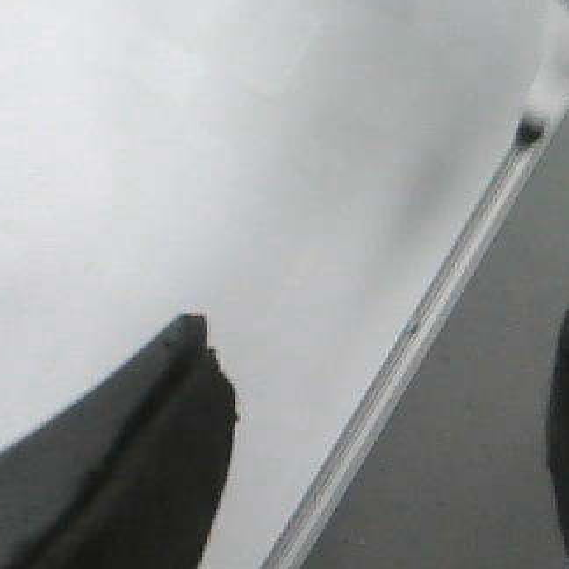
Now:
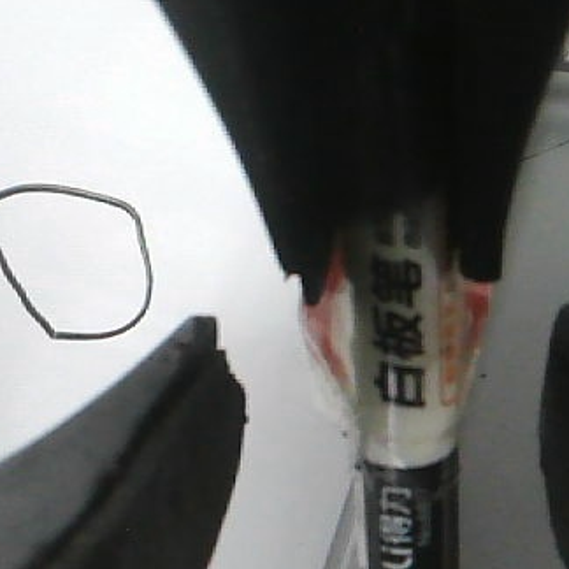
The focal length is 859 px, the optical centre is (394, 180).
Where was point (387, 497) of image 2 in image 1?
moved
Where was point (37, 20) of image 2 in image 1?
out of view
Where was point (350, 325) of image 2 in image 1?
moved
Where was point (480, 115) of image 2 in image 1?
moved
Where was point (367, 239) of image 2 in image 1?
moved
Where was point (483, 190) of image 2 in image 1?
moved
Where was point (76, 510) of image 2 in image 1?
on the gripper
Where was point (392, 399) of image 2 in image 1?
moved
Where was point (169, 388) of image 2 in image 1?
on the gripper
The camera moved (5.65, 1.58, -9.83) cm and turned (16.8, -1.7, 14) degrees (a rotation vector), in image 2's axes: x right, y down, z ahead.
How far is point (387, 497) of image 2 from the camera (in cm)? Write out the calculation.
Same point in image 1: it moved, so can't triangulate
Depth ≈ 11.3 cm
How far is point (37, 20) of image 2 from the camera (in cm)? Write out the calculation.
Same point in image 1: out of view, so can't triangulate
Depth ≈ 33.0 cm
